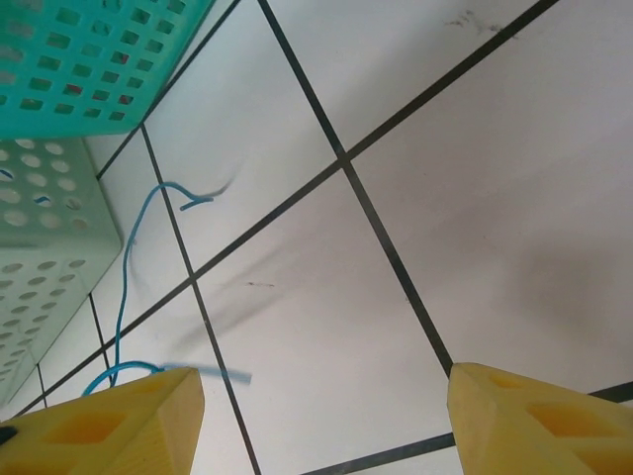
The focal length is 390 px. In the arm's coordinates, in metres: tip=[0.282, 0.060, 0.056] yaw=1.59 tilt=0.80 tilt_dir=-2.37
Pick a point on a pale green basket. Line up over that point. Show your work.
Pale green basket: pixel (40, 247)
Where the gripper would land: (405, 352)
Error right in the image ~ -0.166 m
Error up in the image ~ 0.042 m
Image right, in the arm's axes = (cos(yaw), sin(yaw)) = (cos(1.59), sin(1.59)) = (-0.019, 1.000)
Image up, in the arm's axes = (-sin(yaw), cos(yaw)) = (-1.000, -0.019)
Move = error right * image right + error up * image up = -0.166 * (-0.019, 1.000) + 0.042 * (-1.000, -0.019) = (-0.039, -0.167) m
New position = tip + move = (0.282, 0.060) + (-0.039, -0.167) = (0.243, -0.107) m
Length of the move = sqrt((-0.039)**2 + (-0.167)**2) = 0.171 m
Lined up already (within 0.02 m)? 0.171 >= 0.02, so no
